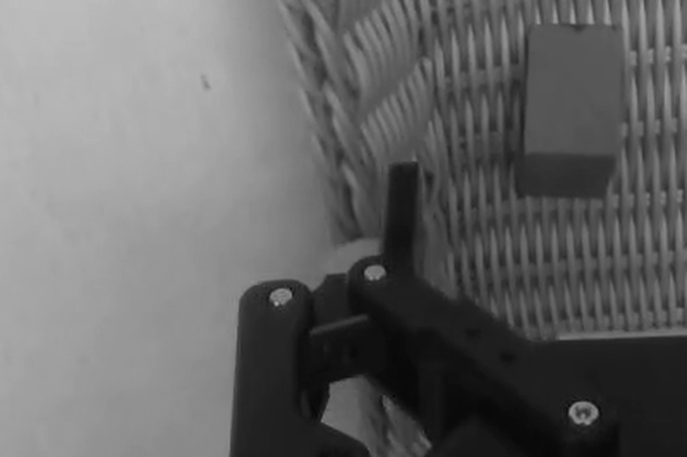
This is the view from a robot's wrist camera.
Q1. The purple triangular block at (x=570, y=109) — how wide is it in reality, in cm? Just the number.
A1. 3.2

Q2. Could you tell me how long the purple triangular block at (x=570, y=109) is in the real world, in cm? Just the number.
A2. 5.7

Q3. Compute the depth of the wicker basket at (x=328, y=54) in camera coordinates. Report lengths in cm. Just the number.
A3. 28.8

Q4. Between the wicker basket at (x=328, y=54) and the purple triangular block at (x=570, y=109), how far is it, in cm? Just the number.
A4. 7.9

